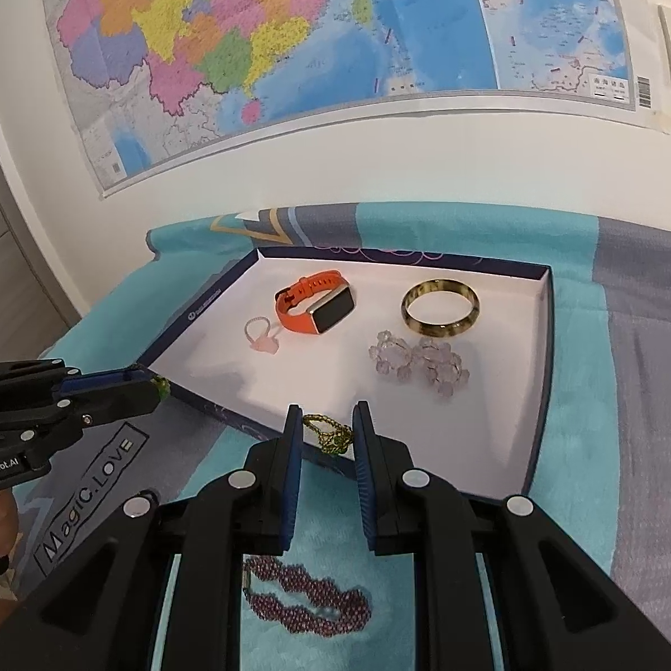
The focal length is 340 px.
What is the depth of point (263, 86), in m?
0.314
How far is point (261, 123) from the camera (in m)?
0.351
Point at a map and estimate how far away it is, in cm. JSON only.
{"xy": [206, 82], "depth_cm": 33.5}
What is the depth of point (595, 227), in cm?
23.1
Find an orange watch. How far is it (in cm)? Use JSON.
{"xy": [336, 304], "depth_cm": 27.0}
